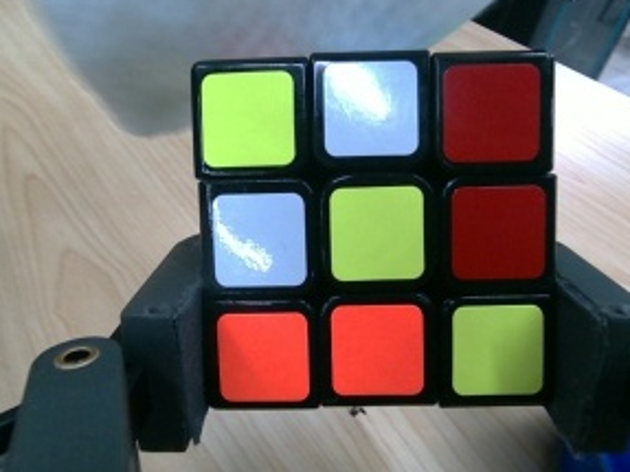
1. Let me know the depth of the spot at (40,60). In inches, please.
12.8
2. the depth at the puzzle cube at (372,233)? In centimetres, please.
7.9
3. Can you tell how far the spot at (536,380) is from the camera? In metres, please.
0.081
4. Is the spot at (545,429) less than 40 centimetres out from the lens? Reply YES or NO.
YES
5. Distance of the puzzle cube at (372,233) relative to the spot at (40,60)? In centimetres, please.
33.5
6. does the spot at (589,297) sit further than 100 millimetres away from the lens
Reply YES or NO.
NO
